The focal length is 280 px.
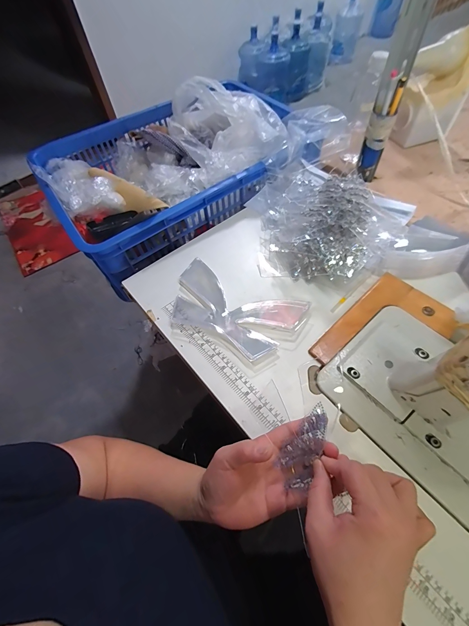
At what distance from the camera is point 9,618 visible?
16.0 cm

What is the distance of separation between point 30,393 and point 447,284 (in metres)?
1.467

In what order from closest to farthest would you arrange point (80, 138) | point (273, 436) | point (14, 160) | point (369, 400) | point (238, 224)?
point (273, 436) → point (369, 400) → point (238, 224) → point (80, 138) → point (14, 160)

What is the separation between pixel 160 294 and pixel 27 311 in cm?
129.8

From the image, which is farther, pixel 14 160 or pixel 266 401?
pixel 14 160

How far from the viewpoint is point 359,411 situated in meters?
0.368

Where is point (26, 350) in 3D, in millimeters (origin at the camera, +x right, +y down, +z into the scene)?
(-953, 173, 1283)

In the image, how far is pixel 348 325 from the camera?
0.426 meters

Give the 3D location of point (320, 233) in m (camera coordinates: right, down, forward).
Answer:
(0.138, -0.127, 0.447)

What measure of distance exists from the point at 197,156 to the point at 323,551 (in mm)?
764

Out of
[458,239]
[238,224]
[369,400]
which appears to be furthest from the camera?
[238,224]

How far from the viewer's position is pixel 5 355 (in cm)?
127.0

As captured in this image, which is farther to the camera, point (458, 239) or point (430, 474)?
point (458, 239)

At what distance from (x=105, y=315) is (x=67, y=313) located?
220 millimetres

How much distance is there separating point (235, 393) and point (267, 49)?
257.9 centimetres

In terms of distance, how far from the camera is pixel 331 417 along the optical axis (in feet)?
1.210

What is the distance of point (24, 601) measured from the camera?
6.60 inches

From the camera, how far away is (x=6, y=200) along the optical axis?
6.005ft

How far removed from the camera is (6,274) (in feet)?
5.196

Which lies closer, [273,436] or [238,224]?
[273,436]

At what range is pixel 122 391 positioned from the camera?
46.44 inches

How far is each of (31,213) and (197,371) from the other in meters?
2.002

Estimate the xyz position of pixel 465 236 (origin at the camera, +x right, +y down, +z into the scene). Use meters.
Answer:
(0.386, -0.128, 0.467)
